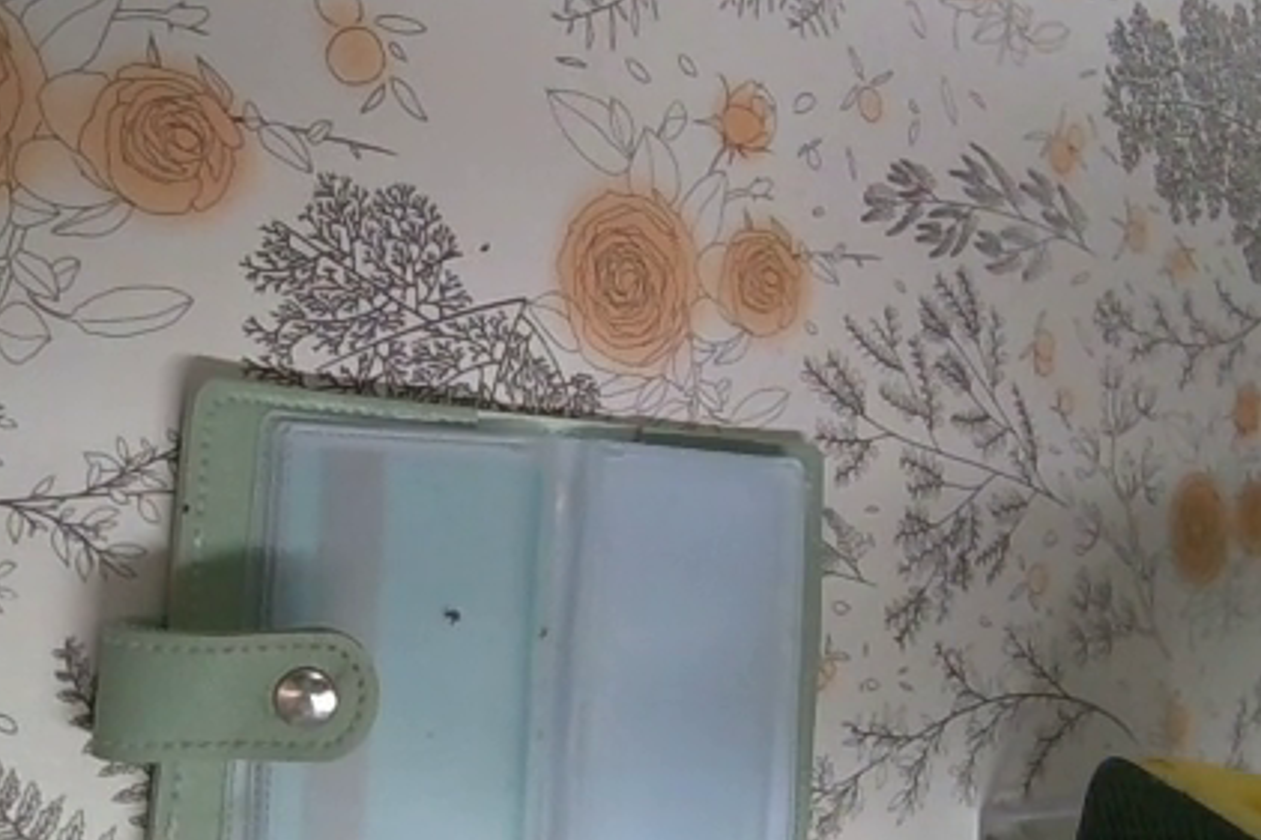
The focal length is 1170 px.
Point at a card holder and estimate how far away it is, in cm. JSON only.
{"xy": [560, 659], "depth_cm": 23.6}
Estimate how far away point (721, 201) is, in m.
0.276
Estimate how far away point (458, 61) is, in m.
0.237
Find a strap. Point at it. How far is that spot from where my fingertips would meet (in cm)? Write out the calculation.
Where the fingertips would meet: pixel (510, 819), depth ≈ 9.4 cm
Strap: pixel (183, 692), depth ≈ 18.4 cm
Ahead = object depth - fingertip depth = 18.4 - 9.4 = 9.0 cm
Right of the fingertips ≈ -5.0 cm
Down from the fingertips ≈ 1.3 cm
Total distance = sqrt(ahead^2 + right^2 + down^2) = sqrt(9.0^2 + (-5.0)^2 + 1.3^2) = 10.4 cm
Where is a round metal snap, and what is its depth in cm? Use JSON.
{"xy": [303, 698], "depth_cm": 18.8}
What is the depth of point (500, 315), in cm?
24.0
